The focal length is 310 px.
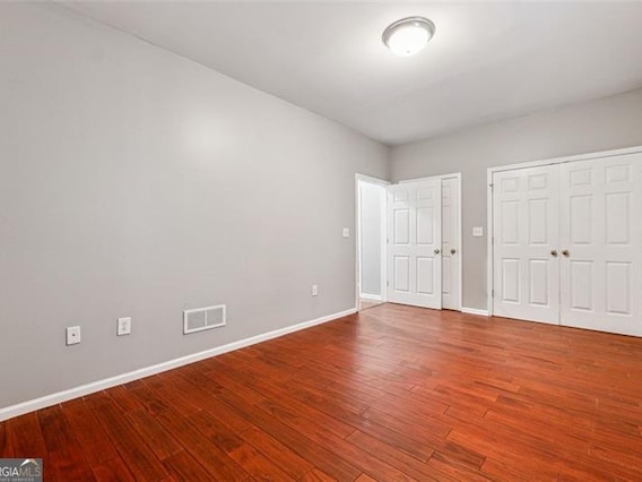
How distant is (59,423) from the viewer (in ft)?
6.28

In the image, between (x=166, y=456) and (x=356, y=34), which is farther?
(x=356, y=34)

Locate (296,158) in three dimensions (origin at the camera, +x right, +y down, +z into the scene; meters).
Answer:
(-0.29, -1.00, 3.77)

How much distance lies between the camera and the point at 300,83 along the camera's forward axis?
3.21 metres

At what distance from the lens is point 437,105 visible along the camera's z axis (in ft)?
12.1

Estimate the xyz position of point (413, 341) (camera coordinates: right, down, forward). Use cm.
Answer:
(100, 108, 327)

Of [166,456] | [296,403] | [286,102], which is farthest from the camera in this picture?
[286,102]

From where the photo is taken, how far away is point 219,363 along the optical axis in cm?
280

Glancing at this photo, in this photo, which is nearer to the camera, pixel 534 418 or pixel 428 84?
pixel 534 418

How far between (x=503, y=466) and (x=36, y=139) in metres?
3.31

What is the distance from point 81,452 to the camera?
1.64 m

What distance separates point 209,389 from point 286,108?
3016mm

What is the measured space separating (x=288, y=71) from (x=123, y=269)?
90.2 inches

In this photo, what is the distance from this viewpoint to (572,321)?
363 cm

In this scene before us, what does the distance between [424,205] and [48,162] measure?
443cm

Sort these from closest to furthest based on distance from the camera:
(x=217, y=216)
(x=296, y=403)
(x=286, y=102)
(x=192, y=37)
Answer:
1. (x=296, y=403)
2. (x=192, y=37)
3. (x=217, y=216)
4. (x=286, y=102)

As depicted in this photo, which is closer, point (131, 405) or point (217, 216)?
point (131, 405)

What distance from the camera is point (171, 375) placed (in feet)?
8.47

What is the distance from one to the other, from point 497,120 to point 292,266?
11.2 ft

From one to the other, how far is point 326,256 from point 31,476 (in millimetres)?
3139

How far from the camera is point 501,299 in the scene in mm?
4165

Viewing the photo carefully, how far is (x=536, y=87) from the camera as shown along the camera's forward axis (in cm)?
320

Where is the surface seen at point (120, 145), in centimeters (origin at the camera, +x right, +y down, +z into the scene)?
(-154, -73, 243)
